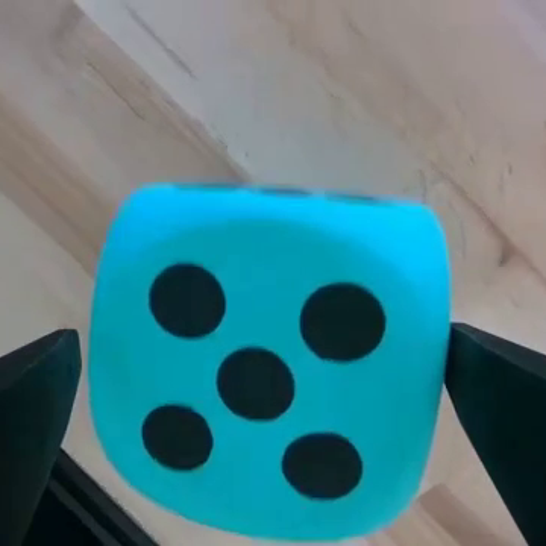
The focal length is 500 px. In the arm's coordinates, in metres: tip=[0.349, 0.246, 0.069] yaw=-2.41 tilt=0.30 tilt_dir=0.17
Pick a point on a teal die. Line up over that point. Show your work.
Teal die: pixel (266, 357)
Going straight down, the gripper lands at: (274, 355)
Error right in the picture ≈ -0.002 m
Error up in the picture ≈ 0.001 m
Picture right, in the arm's axes = (cos(yaw), sin(yaw)) = (cos(-2.41), sin(-2.41)) = (-0.744, -0.668)
Picture up, in the arm's axes = (-sin(yaw), cos(yaw)) = (0.668, -0.744)
Move = error right × picture right + error up × picture up = -0.002 × (-0.744, -0.668) + 0.001 × (0.668, -0.744) = (0.002, 0.001) m
New position = tip + move = (0.349, 0.246) + (0.002, 0.001) = (0.351, 0.247) m
Distance to move = √(0.002² + 0.001²) = 0.002 m
Lined up before moving (within 0.02 m)? 0.002 < 0.02, so yes
